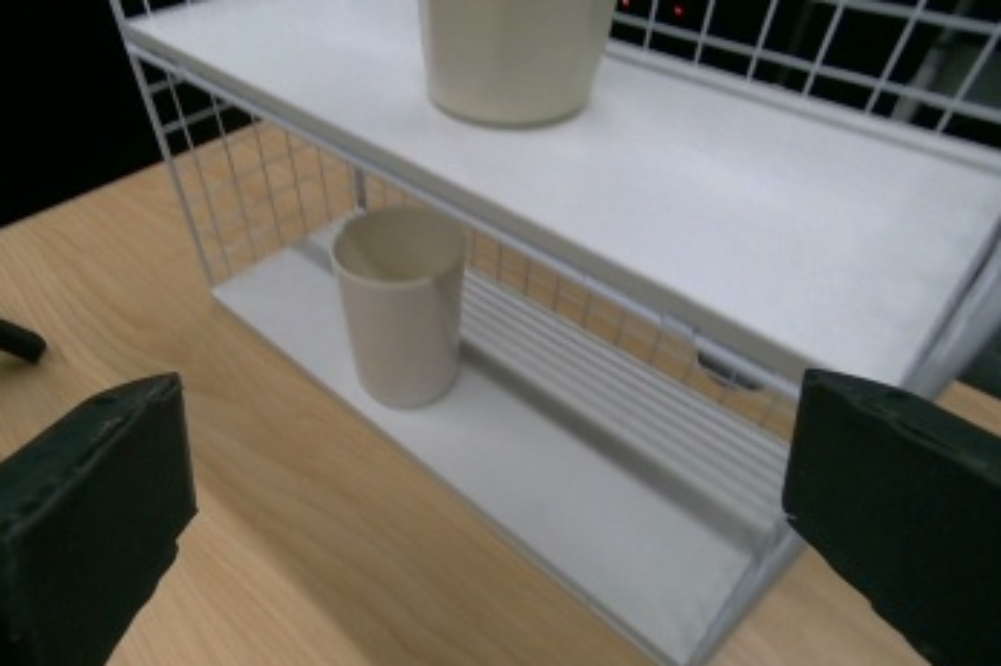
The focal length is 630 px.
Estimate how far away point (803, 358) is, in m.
0.168
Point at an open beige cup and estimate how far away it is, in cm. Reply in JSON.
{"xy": [402, 304], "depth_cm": 31.8}
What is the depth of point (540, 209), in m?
0.213
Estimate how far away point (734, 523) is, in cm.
32.9
